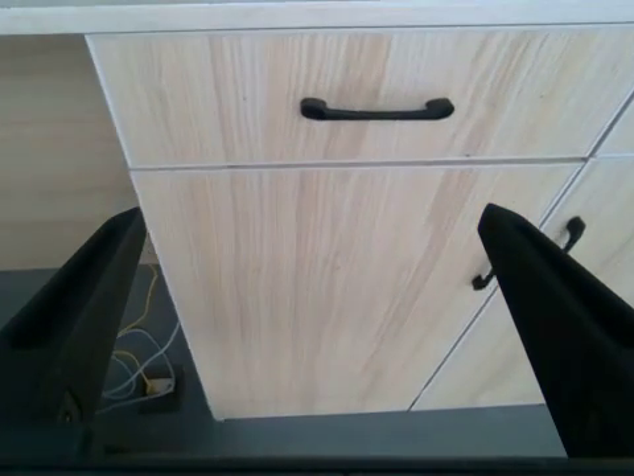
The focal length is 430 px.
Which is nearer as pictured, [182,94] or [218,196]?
[182,94]

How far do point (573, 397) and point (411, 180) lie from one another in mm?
372

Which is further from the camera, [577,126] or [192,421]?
[192,421]

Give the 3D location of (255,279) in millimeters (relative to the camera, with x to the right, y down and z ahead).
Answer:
(-80, 54, 564)

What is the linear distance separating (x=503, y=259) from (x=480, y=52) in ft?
0.927

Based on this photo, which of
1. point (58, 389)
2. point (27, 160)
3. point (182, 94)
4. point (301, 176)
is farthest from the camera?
point (27, 160)

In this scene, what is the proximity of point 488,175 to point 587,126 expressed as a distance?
9.3 centimetres

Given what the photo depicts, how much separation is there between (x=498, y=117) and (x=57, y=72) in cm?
86.0

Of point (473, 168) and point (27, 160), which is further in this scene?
point (27, 160)

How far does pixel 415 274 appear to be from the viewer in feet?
1.954

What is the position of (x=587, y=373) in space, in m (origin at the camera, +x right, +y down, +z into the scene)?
(0.050, 0.025, 0.085)

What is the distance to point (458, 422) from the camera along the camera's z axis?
1.133m

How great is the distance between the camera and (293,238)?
1.641 ft

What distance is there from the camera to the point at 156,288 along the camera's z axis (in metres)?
1.312

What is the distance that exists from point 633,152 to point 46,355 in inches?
21.60

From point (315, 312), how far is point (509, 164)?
33.8 centimetres

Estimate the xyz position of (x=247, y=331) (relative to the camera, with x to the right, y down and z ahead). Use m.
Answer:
(-0.110, 0.148, 0.686)

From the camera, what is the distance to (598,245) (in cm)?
60.4

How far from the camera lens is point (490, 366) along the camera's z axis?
3.038 feet

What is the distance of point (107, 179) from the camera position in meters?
1.087

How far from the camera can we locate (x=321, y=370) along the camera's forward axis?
866 millimetres

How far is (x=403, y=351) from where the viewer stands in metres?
0.818

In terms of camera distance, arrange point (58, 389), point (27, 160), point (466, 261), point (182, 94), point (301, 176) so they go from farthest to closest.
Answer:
1. point (27, 160)
2. point (466, 261)
3. point (301, 176)
4. point (182, 94)
5. point (58, 389)
